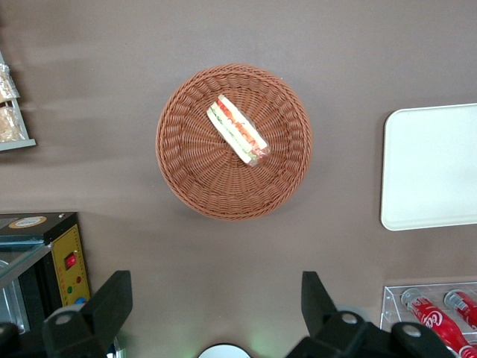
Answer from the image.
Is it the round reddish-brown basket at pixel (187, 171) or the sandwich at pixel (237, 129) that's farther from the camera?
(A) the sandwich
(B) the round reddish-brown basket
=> B
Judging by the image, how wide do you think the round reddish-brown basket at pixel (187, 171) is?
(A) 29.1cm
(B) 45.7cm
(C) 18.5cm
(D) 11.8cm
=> A
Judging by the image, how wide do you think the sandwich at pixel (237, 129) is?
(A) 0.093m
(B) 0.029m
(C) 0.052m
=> C
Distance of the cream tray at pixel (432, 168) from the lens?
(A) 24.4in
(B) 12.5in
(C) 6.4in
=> A
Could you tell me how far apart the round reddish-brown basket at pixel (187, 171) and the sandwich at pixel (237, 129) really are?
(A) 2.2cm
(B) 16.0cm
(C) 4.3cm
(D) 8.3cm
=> B
